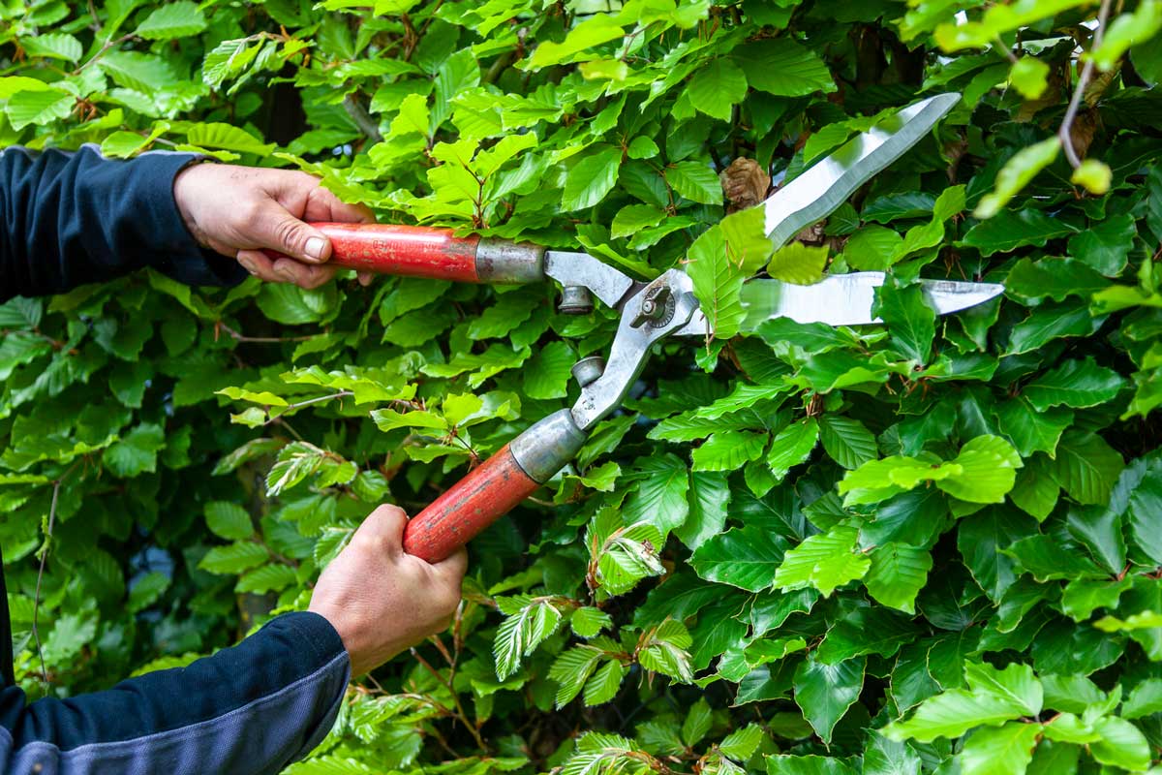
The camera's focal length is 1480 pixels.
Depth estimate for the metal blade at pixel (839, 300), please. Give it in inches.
The distance from the camera to the metal blade at pixel (839, 300) is 33.4 inches.
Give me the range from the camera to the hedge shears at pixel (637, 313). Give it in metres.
From the viewpoint of this photo, the hedge shears at pixel (637, 313) is 0.909 metres away.
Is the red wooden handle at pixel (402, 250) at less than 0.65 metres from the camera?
No
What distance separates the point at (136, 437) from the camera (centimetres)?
The range from the camera to the point at (136, 437) is 120.0 centimetres.
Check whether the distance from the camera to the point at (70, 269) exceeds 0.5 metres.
Yes
